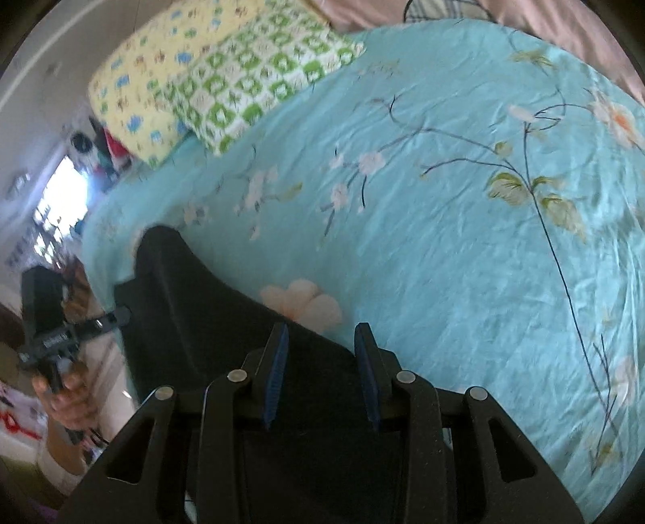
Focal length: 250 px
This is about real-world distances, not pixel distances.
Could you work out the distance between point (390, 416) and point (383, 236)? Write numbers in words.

five inches

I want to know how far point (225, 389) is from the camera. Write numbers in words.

three inches

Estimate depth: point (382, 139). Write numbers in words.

eight inches

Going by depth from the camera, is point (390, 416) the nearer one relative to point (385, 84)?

yep

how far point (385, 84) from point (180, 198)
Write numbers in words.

thirteen inches

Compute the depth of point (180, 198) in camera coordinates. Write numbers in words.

thirteen inches

